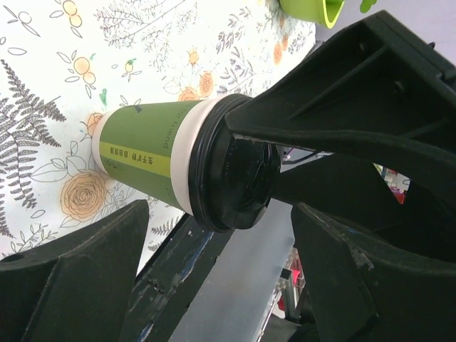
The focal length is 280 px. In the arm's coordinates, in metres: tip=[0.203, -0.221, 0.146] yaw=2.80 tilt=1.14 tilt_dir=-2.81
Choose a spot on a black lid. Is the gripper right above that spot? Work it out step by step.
Black lid: at (233, 172)
Spot straight below the gripper: (198, 202)
Offset right in the picture ≈ 0.017 m
Offset up in the picture ≈ 0.016 m
Picture right, in the arm's axes = (cos(yaw), sin(yaw)) = (cos(2.80), sin(2.80)) = (-0.942, 0.335)
Picture up, in the arm's axes = (-sin(yaw), cos(yaw)) = (-0.335, -0.942)
Move = offset right × picture right + offset up × picture up = 0.017 × (-0.942, 0.335) + 0.016 × (-0.335, -0.942) = (-0.021, -0.009) m
Target = tip + move = (0.203, -0.221) + (-0.021, -0.009) = (0.182, -0.230) m
Distance to move = √((-0.021)² + (-0.009)²) = 0.023 m
Lined up (within 0.02 m)? 0.023 ≥ 0.02, so no
